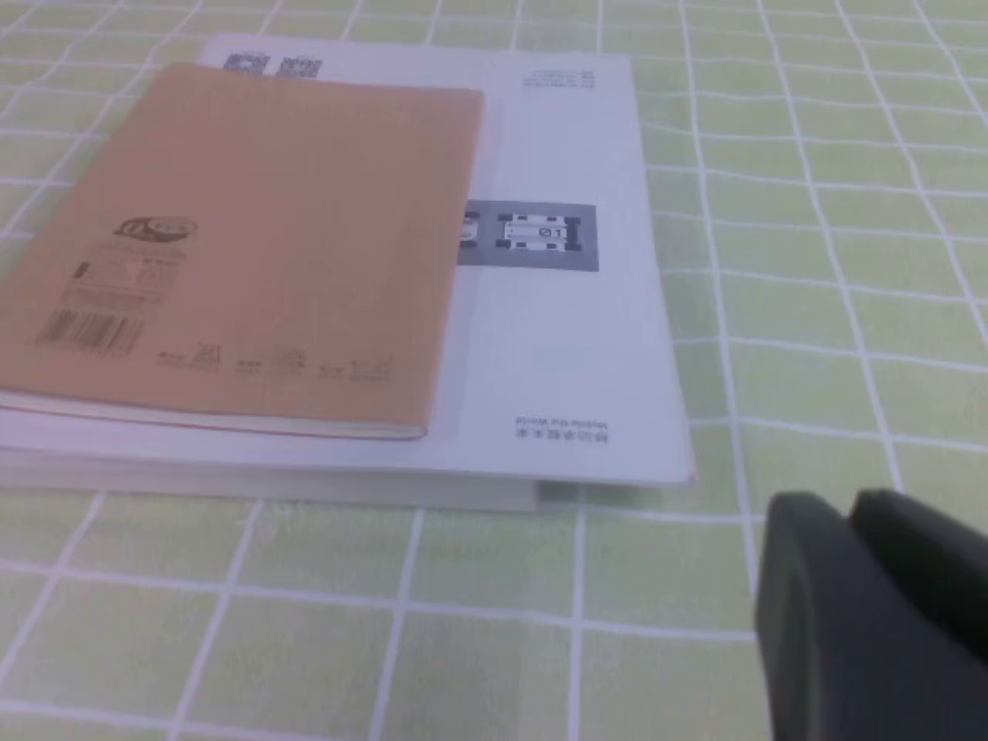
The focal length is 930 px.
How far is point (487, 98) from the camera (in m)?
0.43
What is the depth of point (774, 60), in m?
0.50
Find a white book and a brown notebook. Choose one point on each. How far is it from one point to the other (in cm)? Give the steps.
White book: at (561, 385), depth ≈ 28.9 cm
Brown notebook: at (241, 270), depth ≈ 31.5 cm
Difference in the image plane ≈ 11.2 cm
Depth difference = 31.5 − 28.9 = 2.6 cm
Total distance = √(difference in the image plane² + depth difference²) = √(11.2² + 2.6²) = 11.5 cm
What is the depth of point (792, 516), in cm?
10.8
